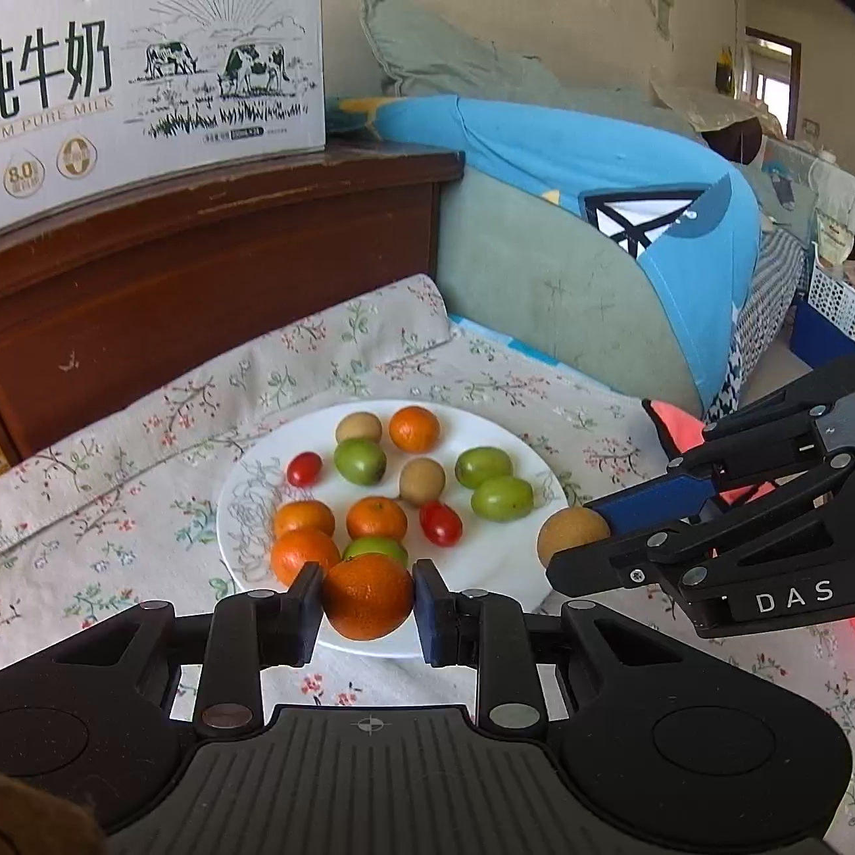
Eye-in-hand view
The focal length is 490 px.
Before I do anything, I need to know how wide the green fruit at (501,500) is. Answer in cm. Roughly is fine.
approx. 4 cm
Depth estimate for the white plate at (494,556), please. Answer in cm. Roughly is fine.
approx. 26 cm
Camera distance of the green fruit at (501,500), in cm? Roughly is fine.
approx. 26 cm
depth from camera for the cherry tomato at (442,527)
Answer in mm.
approx. 256 mm
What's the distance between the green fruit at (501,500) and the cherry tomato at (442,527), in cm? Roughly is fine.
approx. 4 cm
